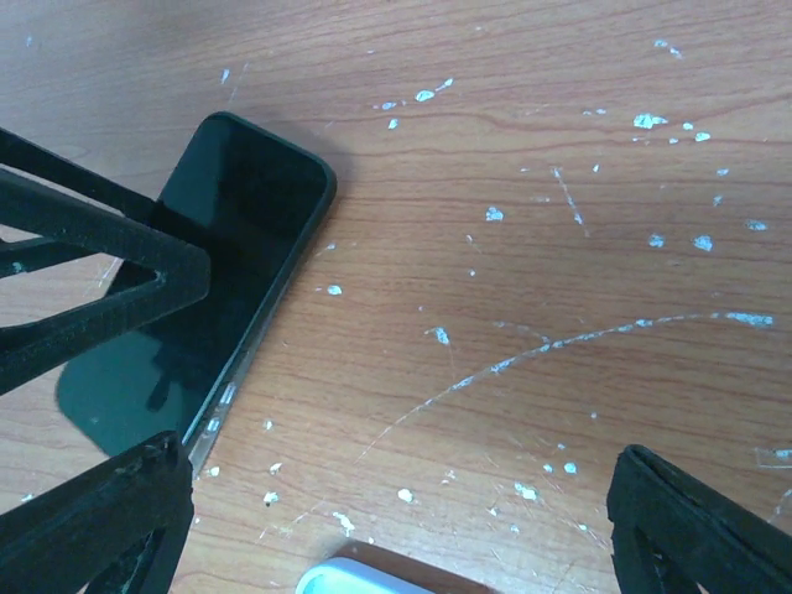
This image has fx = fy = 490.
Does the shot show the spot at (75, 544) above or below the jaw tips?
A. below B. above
A
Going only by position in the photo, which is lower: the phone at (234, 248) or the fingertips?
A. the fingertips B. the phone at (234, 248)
A
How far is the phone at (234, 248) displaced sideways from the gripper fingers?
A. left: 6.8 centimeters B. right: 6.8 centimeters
A
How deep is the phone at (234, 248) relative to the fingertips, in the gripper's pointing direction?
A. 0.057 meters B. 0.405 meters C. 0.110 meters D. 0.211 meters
C
